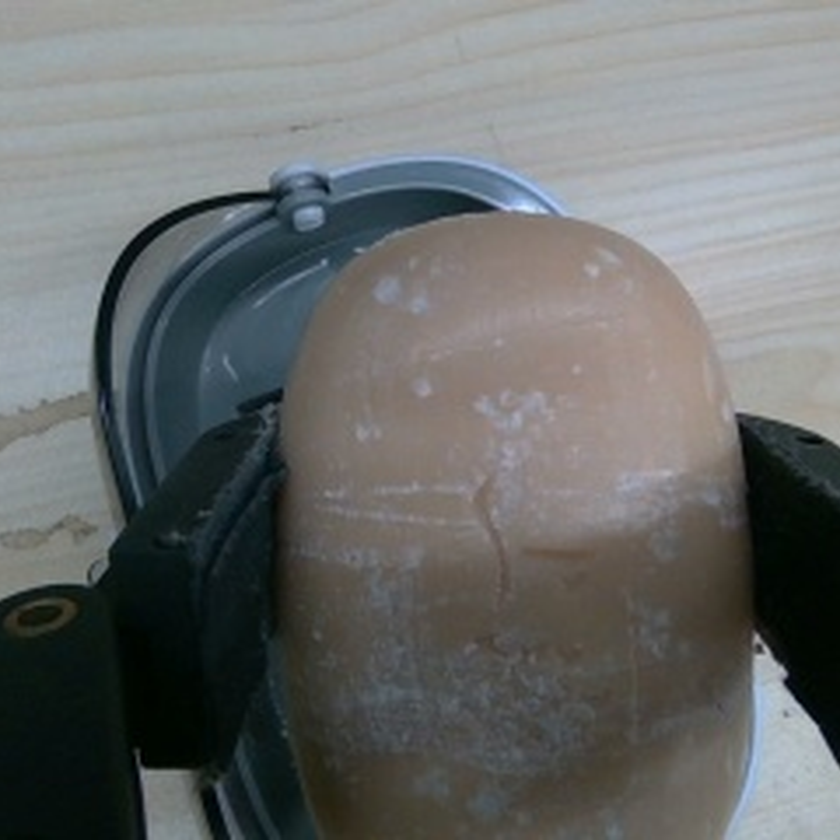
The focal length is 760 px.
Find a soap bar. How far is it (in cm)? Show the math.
Pixel: (516, 551)
Edges: (280, 528), (742, 523)
Span in the image = √((742 - 280)² + (528 - 523)²) = 462 px
Actual span ≈ 5.2 cm
Depth = focal length · actual span / span in the image = 760 · 5.2 / 462 = 8.6 cm
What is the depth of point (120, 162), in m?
0.174
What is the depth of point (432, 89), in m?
0.190
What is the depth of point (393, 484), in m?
0.081
